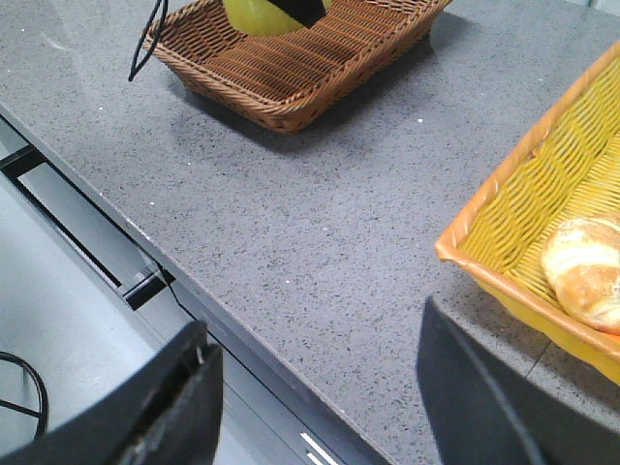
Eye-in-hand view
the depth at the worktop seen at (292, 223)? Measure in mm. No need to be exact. 427
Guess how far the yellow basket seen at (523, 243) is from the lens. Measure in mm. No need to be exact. 372
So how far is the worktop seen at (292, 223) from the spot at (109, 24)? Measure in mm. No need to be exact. 482
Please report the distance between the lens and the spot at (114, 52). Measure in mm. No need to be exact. 644
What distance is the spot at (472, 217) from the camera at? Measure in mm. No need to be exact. 327
